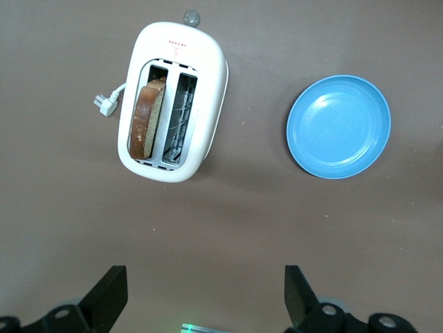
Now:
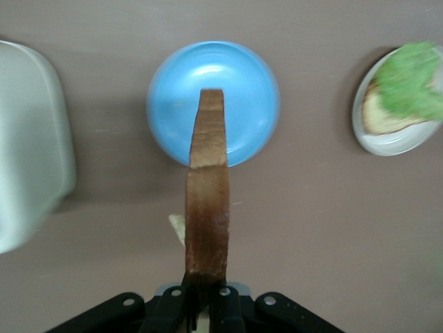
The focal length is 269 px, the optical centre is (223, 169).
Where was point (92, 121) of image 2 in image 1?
[240, 113]
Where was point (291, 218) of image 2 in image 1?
[371, 248]
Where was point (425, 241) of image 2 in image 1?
out of view
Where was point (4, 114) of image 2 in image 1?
[221, 84]
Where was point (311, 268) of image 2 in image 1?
[376, 308]
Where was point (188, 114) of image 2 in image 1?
[314, 127]
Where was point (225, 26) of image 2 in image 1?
[364, 67]
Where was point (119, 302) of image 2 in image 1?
on the gripper
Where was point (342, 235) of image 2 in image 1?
[418, 283]
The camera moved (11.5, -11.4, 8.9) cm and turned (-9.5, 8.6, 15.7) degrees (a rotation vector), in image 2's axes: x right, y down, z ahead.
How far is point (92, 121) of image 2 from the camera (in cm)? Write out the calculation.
In image 1: (240, 113)
Lens distortion: small
Without the rotation = (240, 113) rotated by (9.5, -8.6, -15.7) degrees = (177, 67)
Disparity in x = 177 - 92 = 85 px
Pixels from centre = 177 - 223 = -46 px
Depth = (focal length * move right - pixels from centre * move ahead) / disparity = (269 * 11.5 - (-46) * 8.9) / 85 = (3093.5 - (-409.4)) / 85 = 3502.9 / 85 = 41.2 cm
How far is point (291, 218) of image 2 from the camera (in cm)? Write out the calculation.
In image 1: (371, 248)
Lens distortion: small
Without the rotation = (371, 248) rotated by (9.5, -8.6, -15.7) degrees = (328, 165)
Disparity in y = 165 - 218 = -53 px
Pixels from centre = 165 - 169 = -4 px
Depth = (focal length * move down - pixels from centre * move ahead) / disparity = (269 * (-11.4) - (-4) * 8.9) / (-53) = (-3066.6 - (-35.6)) / (-53) = -3031 / (-53) = 57.2 cm
